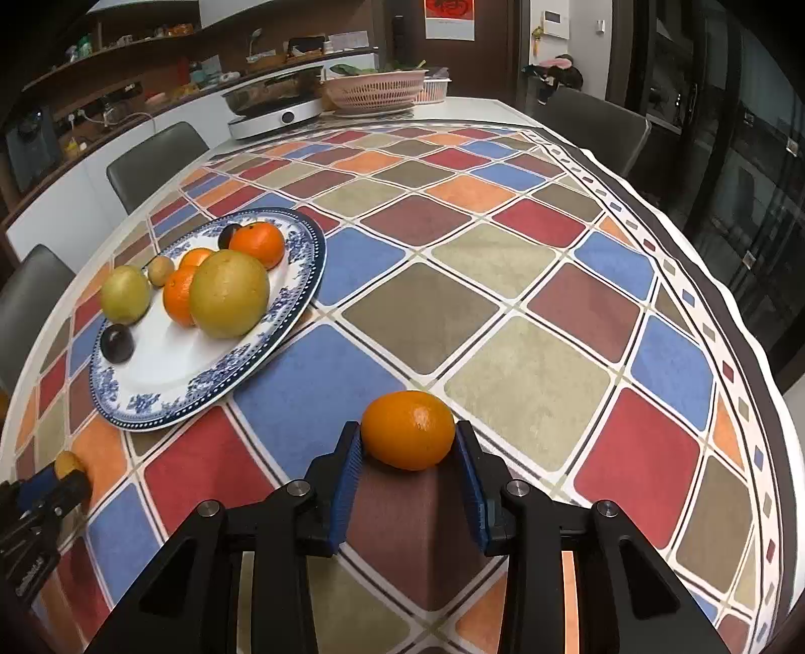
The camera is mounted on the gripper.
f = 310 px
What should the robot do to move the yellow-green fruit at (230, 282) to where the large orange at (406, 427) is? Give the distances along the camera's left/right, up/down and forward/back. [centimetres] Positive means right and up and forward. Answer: [9.0, -6.1, -3.3]
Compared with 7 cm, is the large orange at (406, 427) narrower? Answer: Yes
